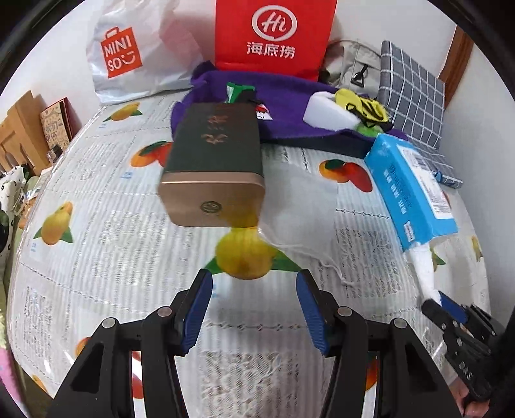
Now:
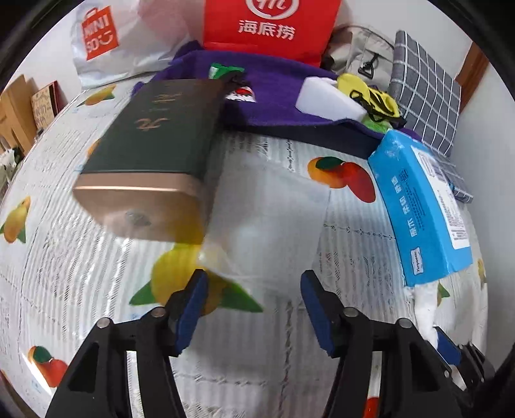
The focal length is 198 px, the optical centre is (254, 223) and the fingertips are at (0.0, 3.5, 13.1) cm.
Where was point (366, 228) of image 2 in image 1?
[367, 211]
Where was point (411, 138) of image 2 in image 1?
[397, 138]
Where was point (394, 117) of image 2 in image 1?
[383, 122]
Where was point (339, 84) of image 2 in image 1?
[336, 98]
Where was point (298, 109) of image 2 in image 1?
[306, 122]
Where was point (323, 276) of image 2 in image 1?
[339, 244]
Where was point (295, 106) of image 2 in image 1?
[303, 119]
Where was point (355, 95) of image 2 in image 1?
[350, 107]
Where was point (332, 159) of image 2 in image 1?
[336, 161]
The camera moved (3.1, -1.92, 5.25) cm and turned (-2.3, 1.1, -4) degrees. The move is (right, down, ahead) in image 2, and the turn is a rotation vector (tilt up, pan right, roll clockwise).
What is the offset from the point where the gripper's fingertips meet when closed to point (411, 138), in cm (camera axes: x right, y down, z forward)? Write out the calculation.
Same point in image 1: (397, 138)
Lens distortion: too large to triangulate
Depth ≈ 15.7 cm
Right of the camera ≈ 18.0 cm
Down from the camera ≈ -9.7 cm
From the fingertips = (right, down, depth) - fingertips = (18.0, -9.7, 15.7) - (0.0, 3.5, 13.1) = (18.0, -13.2, 2.6) cm
Would the fingertips close on that exact spot? no
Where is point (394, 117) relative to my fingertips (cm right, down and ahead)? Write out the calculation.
Same point in image 1: (383, 122)
Lens distortion: too large to triangulate
Depth ≈ 18.9 cm
Right of the camera ≈ 18.9 cm
Down from the camera ≈ -14.3 cm
From the fingertips = (right, down, depth) - fingertips = (18.9, -14.3, 18.9) - (0.0, 3.5, 13.1) = (18.9, -17.8, 5.8) cm
Would the fingertips close on that exact spot? no
